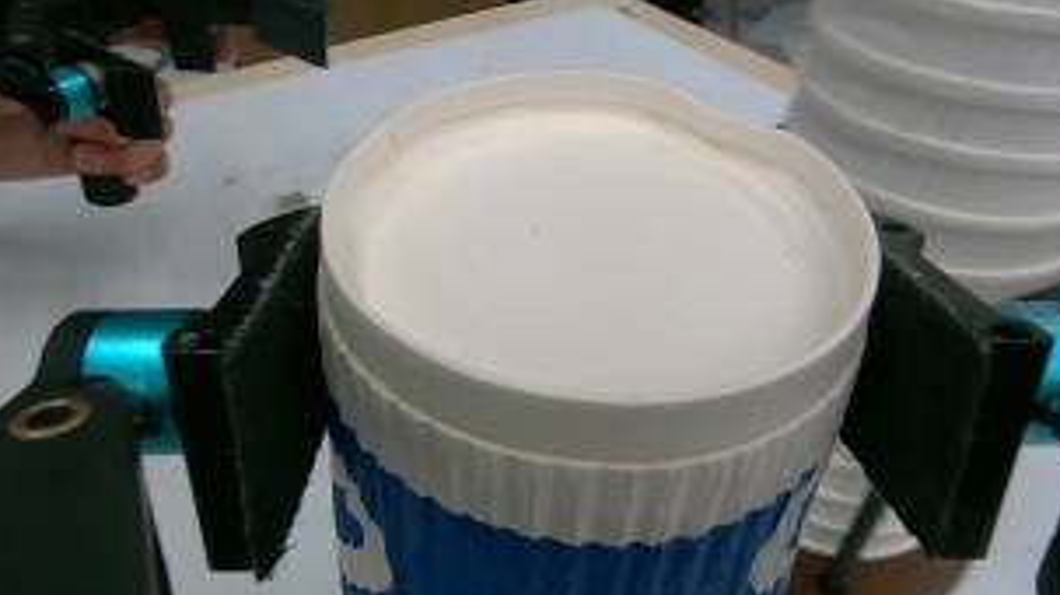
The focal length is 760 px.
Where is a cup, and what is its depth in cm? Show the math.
Pixel: (599, 246)
Endpoints: (334, 397), (844, 397)
Size in the image = 844 − 334 = 510 px
Real size ≈ 5.0 cm
Depth = focal length × real size ÷ size in the image = 760 × 5.0 ÷ 510 = 7.5 cm
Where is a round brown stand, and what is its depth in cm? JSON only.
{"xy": [893, 589], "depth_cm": 23.5}
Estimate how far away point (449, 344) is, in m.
0.071
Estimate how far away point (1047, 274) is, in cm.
17.0
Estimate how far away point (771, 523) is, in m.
0.078
